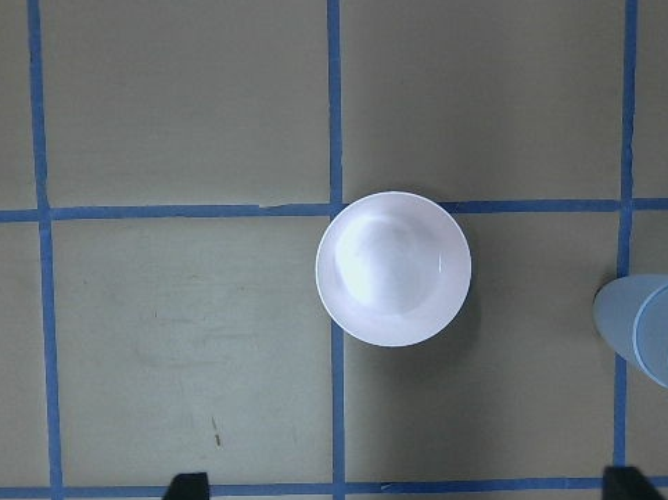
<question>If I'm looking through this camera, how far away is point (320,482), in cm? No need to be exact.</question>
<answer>Approximately 55 centimetres.</answer>
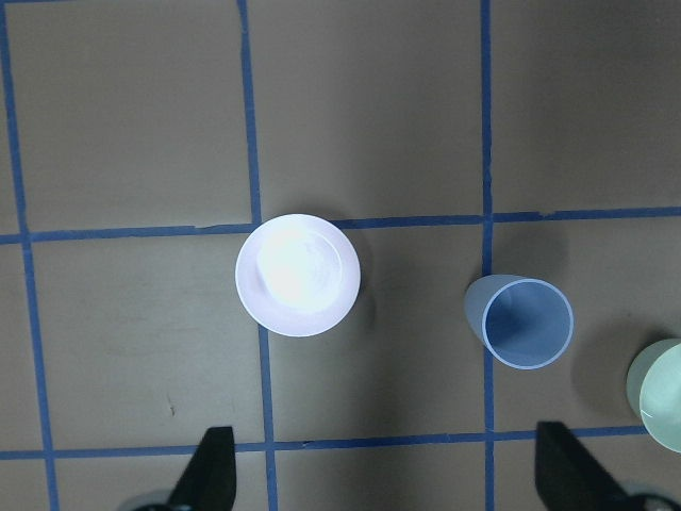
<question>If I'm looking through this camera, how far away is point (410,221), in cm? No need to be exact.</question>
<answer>Approximately 52 centimetres.</answer>
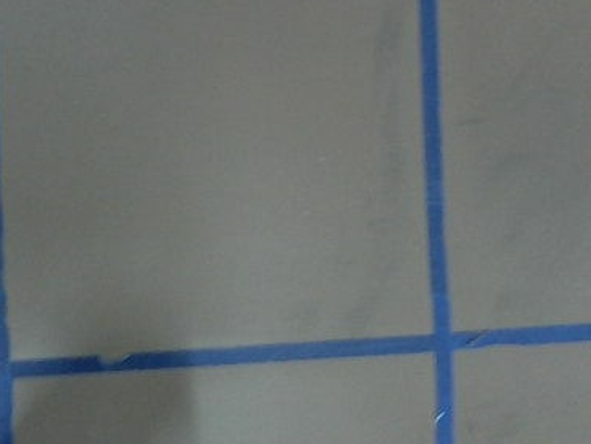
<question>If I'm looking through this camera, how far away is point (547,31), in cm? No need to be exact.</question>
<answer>Approximately 41 centimetres.</answer>
